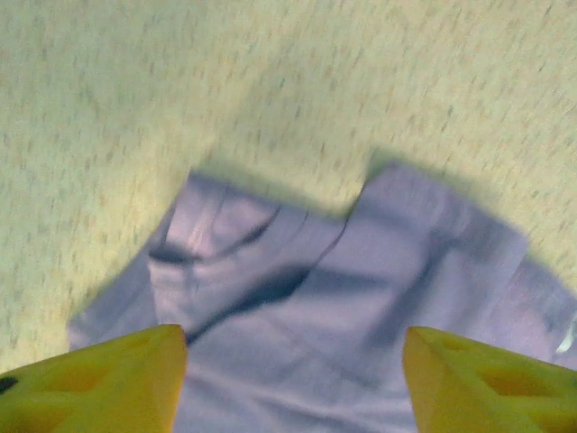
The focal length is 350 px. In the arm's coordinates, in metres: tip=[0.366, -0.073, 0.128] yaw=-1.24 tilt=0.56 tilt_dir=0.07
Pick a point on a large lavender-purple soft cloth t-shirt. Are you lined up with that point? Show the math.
Large lavender-purple soft cloth t-shirt: at (295, 302)
Going straight down, the gripper lands at: (263, 286)
Gap right in the image ≈ 0.019 m
Gap up in the image ≈ -0.010 m
Image right, in the arm's axes = (cos(yaw), sin(yaw)) = (cos(-1.24), sin(-1.24)) = (0.325, -0.946)
Image up, in the arm's axes = (-sin(yaw), cos(yaw)) = (0.946, 0.325)
Move = gap right × image right + gap up × image up = 0.019 × (0.325, -0.946) + (-0.010) × (0.946, 0.325) = (-0.003, -0.021) m
Goal = tip + move = (0.366, -0.073) + (-0.003, -0.021) = (0.363, -0.094) m
Distance to move = √((-0.003)² + (-0.021)²) = 0.021 m
Lined up (within 0.02 m)? 0.021 ≥ 0.02, so no
